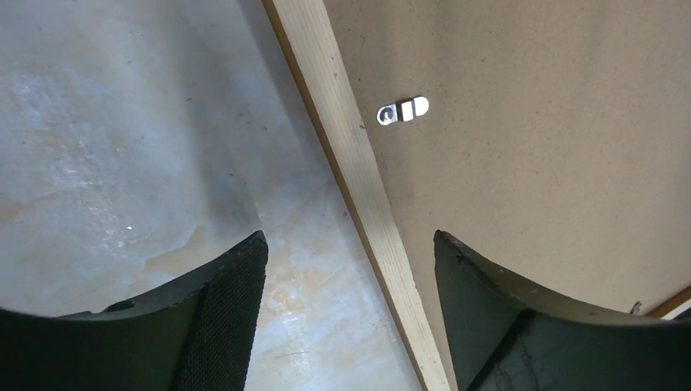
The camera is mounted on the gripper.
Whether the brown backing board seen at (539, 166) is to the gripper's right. Yes.
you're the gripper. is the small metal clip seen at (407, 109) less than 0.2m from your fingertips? Yes.
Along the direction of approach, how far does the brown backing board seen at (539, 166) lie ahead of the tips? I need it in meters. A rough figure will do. Along the gripper's pointing direction, the brown backing board seen at (539, 166) lies ahead of the fingertips by 0.06m.
